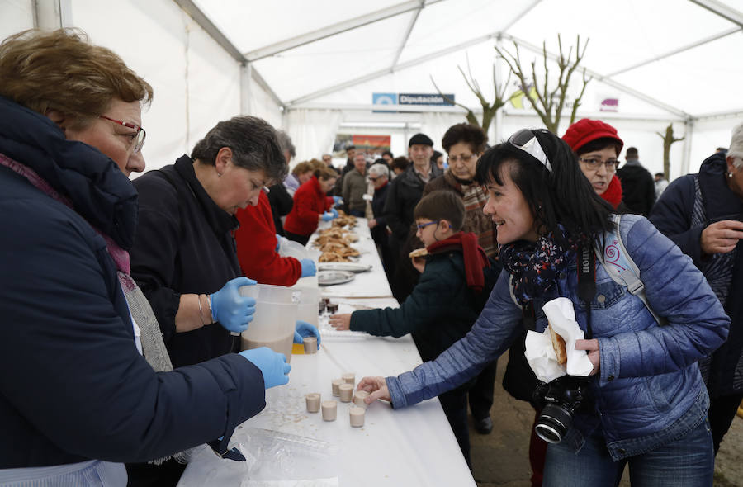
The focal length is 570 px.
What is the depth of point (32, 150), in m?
0.908
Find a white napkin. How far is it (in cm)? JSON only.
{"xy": [546, 350], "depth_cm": 126.0}
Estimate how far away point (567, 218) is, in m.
1.364
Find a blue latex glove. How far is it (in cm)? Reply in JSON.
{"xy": [233, 305], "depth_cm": 145.3}
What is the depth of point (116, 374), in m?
0.892
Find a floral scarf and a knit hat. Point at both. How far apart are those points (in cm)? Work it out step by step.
Floral scarf: at (536, 264), depth ≈ 136.8 cm
Knit hat: at (589, 133), depth ≈ 208.8 cm
Difference across the image ≈ 61.1 cm
Depth difference = 208.8 - 136.8 = 72.0 cm
Straight-line distance = √(difference across the image² + depth difference²) = √(61.1² + 72.0²) = 94.4 cm
